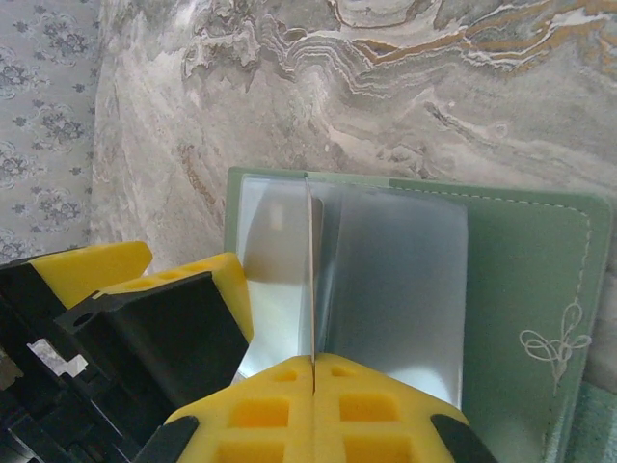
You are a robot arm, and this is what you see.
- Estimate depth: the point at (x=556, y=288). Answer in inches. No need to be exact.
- 3 in
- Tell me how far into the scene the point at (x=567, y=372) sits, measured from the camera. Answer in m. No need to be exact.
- 0.09 m
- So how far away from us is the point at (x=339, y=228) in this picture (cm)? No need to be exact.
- 14 cm
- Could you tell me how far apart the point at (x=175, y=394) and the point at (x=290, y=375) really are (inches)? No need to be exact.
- 3 in
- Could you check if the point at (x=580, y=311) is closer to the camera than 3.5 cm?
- No
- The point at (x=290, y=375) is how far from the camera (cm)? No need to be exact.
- 8 cm
